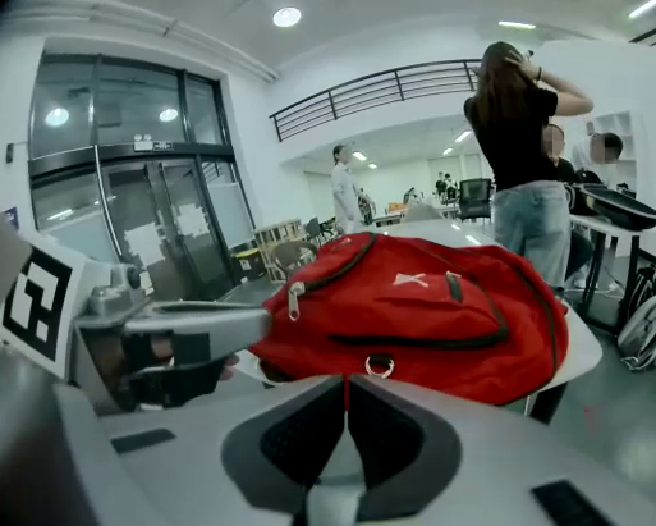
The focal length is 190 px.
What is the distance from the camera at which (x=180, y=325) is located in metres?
0.09

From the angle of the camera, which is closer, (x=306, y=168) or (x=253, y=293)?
(x=253, y=293)

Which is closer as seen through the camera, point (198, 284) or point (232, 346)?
point (232, 346)

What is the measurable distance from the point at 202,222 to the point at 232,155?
1633 millimetres

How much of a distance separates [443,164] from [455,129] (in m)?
1.79

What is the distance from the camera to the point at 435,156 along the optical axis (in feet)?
17.64

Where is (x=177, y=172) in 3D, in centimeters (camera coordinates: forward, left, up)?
(262.5, 245.3, 150.3)

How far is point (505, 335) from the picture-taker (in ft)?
0.50

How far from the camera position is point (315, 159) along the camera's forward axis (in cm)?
499.0

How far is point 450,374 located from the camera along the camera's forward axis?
157 millimetres

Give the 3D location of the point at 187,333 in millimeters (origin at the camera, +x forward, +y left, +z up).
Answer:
(94, 81, -38)

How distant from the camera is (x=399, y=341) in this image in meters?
0.19

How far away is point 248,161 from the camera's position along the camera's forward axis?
3678 millimetres

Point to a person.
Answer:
(524, 147)

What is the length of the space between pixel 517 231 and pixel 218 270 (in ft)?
12.64

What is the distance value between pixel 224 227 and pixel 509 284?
159.96 inches

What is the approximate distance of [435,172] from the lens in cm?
548.5

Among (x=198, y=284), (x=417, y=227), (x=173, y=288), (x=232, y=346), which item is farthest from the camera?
(x=198, y=284)
